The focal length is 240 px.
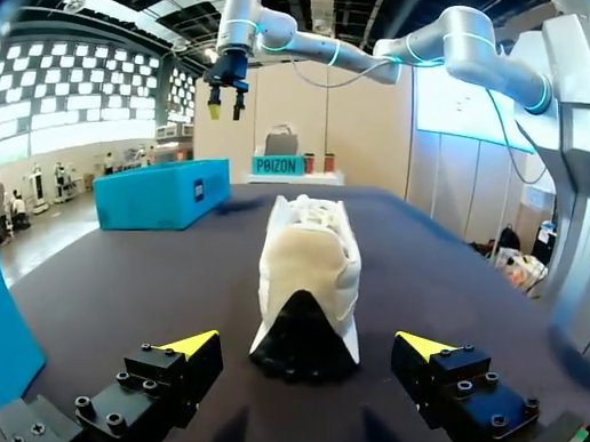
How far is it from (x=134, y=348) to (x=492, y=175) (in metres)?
2.873

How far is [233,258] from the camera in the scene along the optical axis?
37.9 cm

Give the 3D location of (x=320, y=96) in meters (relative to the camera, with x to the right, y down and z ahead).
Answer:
(0.234, -1.231, 2.147)

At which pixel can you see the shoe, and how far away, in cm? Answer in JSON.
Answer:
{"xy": [305, 286], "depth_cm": 14.6}

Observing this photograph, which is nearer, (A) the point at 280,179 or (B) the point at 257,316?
(B) the point at 257,316

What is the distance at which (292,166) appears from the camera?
1.863 meters

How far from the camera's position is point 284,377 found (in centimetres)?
16.5

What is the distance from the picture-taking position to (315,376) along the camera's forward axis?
15.6cm

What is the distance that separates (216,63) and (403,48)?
1.701 feet

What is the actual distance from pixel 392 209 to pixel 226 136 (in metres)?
2.341

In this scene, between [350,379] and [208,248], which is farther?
[208,248]

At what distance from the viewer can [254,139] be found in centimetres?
249.5

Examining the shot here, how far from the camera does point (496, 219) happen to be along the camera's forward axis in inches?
79.66

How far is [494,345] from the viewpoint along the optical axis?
16.8cm

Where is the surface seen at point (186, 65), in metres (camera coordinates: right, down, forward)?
(-3.124, -4.519, 5.385)

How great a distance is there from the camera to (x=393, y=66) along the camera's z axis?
0.635m

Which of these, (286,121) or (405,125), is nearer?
(405,125)

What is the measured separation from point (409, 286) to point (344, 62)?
0.687 m
